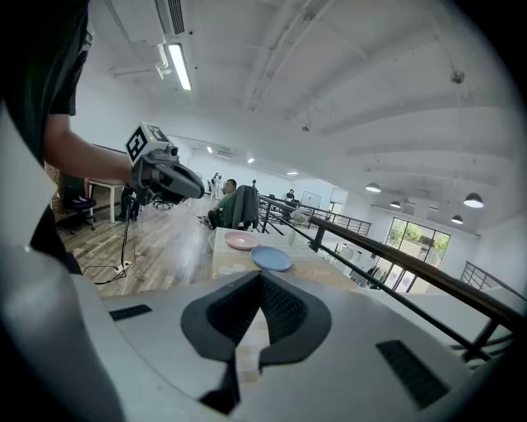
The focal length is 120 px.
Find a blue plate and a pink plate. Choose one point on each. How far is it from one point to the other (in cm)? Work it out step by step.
Blue plate: pixel (271, 259), depth: about 72.1 cm
Pink plate: pixel (241, 241), depth: about 87.3 cm
Difference in the image plane: about 21.4 cm
Depth difference = 87.3 - 72.1 = 15.2 cm
Straight-line distance = sqrt(difference in the image plane^2 + depth difference^2) = sqrt(21.4^2 + 15.2^2) = 26.2 cm
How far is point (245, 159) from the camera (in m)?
5.340
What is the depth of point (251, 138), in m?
3.442
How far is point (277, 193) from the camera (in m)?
5.834
